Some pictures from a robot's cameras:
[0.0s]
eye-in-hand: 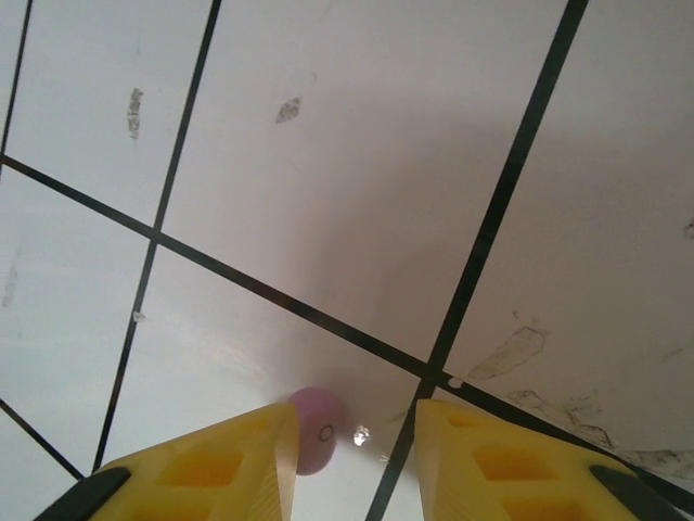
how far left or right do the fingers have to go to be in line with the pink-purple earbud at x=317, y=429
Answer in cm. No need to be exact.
left by 1
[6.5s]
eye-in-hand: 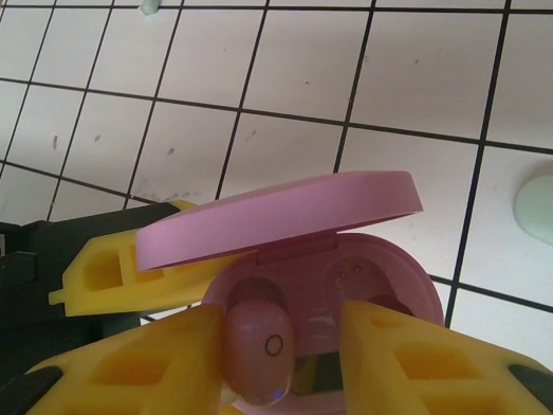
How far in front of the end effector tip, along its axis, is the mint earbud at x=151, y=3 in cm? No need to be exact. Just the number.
40
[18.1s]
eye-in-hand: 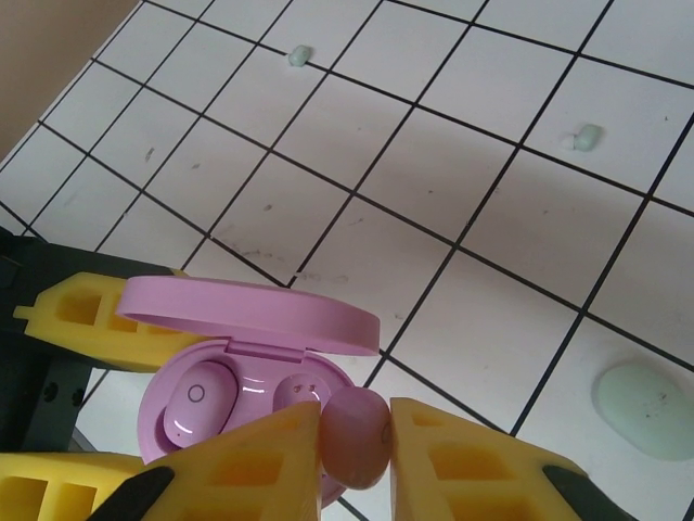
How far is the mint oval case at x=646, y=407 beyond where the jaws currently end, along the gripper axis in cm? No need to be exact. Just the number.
12
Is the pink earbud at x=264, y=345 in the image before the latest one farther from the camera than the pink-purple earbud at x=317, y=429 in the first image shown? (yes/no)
no
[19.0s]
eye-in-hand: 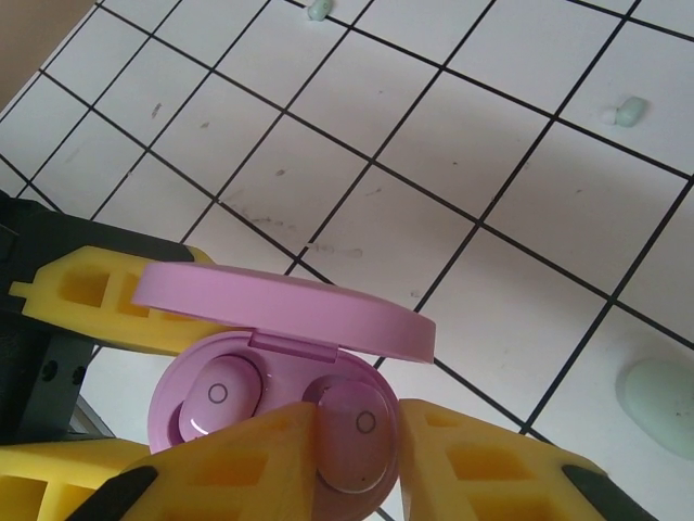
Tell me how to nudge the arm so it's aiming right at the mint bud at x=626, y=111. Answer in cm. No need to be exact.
right by 19, up by 4
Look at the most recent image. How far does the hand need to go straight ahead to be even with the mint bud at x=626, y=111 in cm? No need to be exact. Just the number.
25
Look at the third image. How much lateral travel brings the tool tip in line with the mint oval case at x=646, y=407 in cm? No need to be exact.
right by 17
